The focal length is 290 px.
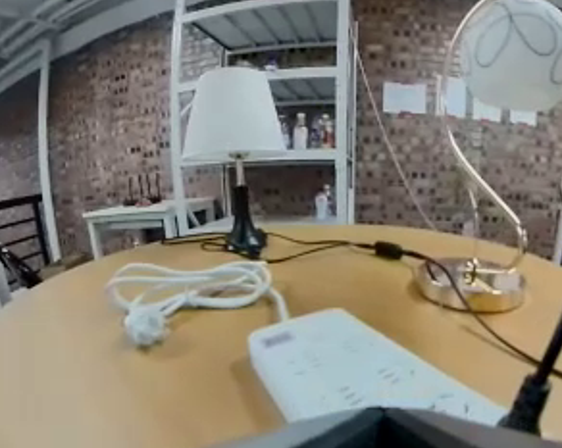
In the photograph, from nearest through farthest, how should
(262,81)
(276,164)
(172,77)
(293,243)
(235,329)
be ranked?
(235,329)
(262,81)
(293,243)
(172,77)
(276,164)

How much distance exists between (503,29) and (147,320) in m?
0.418

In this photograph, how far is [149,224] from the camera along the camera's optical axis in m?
1.789

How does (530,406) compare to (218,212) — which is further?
(218,212)

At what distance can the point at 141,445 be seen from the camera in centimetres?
14.2

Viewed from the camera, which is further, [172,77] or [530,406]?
[172,77]

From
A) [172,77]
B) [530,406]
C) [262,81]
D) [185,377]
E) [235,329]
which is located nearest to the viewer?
[530,406]

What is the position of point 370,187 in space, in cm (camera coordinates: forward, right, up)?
(185.8, 58.0, 25.4)

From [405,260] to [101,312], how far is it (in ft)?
1.482

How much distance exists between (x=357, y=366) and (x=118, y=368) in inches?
7.83

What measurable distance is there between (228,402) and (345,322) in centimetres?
10.5

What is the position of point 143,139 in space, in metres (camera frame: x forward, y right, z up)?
(2.245, -1.063, 0.652)

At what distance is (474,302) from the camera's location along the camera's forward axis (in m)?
0.248

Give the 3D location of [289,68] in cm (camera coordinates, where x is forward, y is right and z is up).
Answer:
(186.7, 1.9, 103.0)

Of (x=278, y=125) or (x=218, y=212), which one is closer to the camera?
(x=278, y=125)

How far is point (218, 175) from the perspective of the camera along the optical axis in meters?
2.120

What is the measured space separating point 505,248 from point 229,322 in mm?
568

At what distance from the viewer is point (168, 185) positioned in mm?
2233

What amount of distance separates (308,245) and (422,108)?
61.64 inches

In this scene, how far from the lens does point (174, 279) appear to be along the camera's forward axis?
13.33 inches

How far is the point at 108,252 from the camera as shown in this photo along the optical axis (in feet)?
7.977

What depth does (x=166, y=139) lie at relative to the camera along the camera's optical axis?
2187mm

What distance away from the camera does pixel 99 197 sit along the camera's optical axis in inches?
96.34
